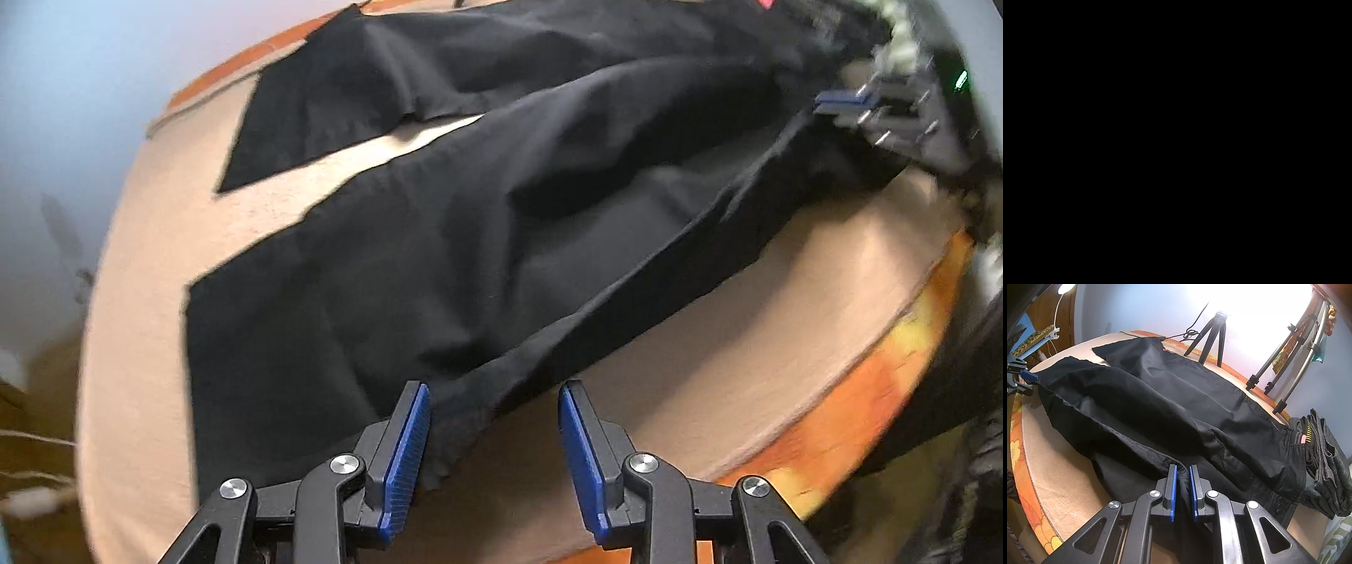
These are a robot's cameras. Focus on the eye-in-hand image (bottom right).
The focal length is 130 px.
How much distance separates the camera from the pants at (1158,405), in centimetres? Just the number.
15.9
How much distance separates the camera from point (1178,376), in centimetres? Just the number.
27.0
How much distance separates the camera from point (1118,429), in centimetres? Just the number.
16.5
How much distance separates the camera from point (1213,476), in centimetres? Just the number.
15.0
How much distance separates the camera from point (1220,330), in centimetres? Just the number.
28.7
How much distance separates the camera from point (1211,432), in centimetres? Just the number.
16.6
